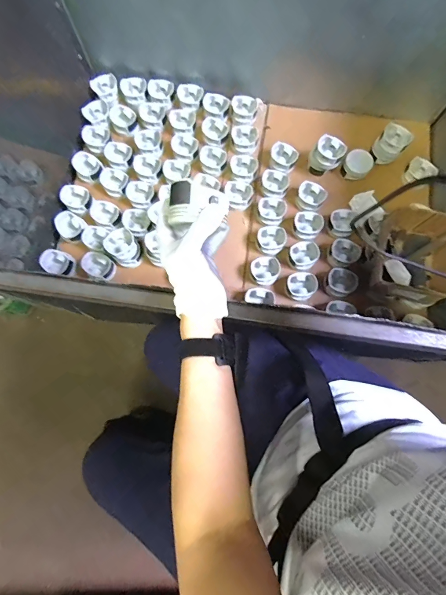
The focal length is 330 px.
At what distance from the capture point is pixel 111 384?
120.3 cm

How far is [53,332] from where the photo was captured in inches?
46.15

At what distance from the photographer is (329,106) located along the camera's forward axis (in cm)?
100.8

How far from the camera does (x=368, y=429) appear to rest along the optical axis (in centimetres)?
37.4

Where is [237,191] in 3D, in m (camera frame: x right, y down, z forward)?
(0.040, -0.298, 0.915)

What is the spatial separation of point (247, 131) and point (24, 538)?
1285mm

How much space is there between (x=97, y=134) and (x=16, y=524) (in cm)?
110.5

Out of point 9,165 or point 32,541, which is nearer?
point 32,541

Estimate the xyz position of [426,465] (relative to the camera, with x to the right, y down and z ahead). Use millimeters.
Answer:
(144, 119, 231)

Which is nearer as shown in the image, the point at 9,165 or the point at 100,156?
the point at 100,156

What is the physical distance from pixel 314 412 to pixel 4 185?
4.055 ft

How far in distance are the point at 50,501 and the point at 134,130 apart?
1.110 meters

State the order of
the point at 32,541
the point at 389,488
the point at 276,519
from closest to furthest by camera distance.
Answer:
the point at 389,488
the point at 276,519
the point at 32,541

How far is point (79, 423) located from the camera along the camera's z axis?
111.5cm

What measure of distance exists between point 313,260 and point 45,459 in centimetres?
101.2

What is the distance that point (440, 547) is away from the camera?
197 mm

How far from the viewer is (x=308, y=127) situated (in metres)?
1.012

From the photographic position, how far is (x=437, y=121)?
35.89 inches

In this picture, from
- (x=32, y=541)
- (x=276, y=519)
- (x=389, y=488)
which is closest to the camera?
(x=389, y=488)

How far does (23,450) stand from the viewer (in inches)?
40.23

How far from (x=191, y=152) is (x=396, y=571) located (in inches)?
37.74

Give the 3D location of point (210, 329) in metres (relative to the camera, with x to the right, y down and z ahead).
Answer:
(-0.014, 0.037, 0.369)

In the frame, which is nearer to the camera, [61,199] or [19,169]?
[61,199]
